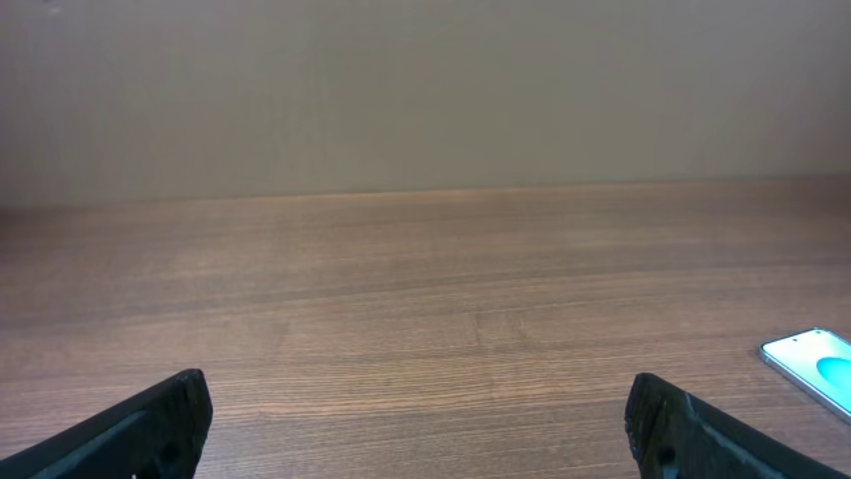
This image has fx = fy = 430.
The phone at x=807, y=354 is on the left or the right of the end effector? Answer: Right.
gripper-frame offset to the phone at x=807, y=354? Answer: Right by 29.4cm; down by 15.0cm; forward by 18.6cm.
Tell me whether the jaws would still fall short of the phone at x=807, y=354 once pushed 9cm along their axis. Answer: Yep.
